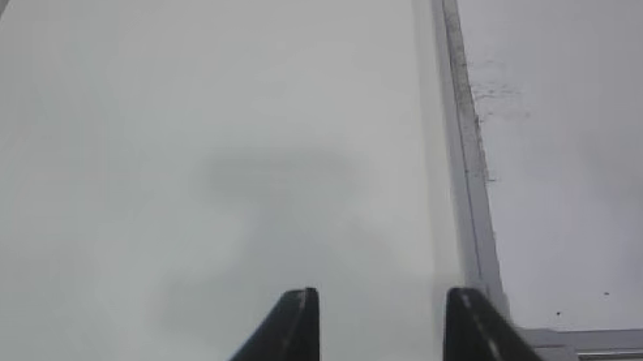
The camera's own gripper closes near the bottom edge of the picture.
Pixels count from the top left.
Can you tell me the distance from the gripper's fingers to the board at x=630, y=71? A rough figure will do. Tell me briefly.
Something like 0.37 metres.
